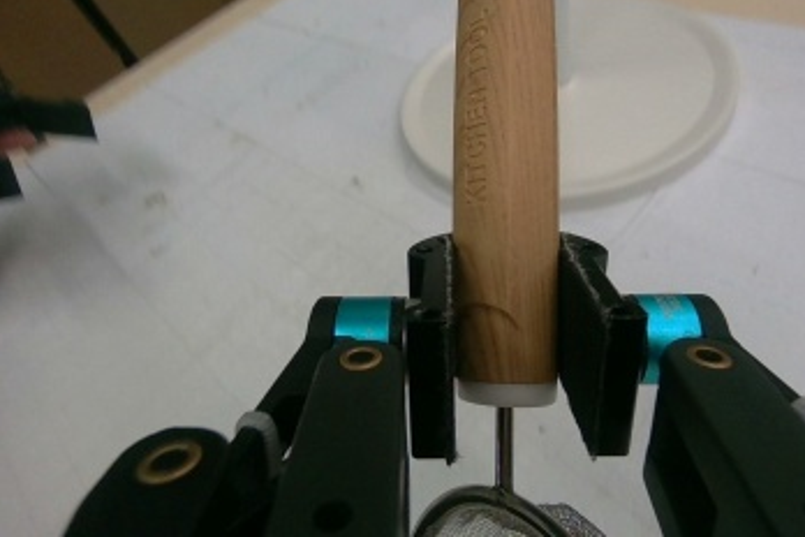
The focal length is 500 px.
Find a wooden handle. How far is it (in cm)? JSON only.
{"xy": [507, 214], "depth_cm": 9.7}
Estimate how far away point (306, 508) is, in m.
0.05
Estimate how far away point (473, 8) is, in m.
0.11
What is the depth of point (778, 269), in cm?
22.2
